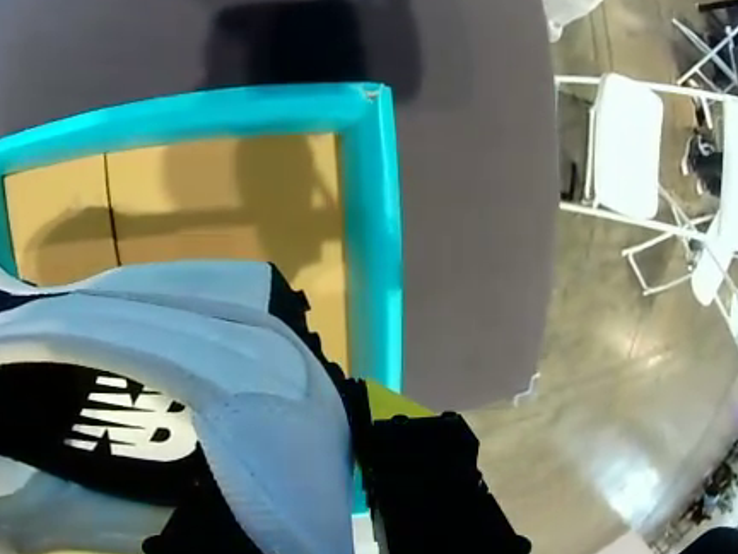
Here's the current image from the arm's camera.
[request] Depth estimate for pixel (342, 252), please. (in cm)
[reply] 31.7 centimeters.
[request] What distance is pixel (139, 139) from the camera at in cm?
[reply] 20.6 centimeters.
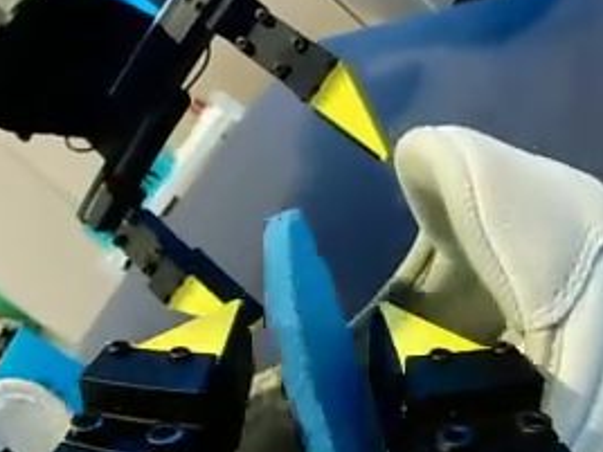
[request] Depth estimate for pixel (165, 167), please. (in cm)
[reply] 172.3 centimeters.
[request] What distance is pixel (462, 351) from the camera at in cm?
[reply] 9.0 centimeters.
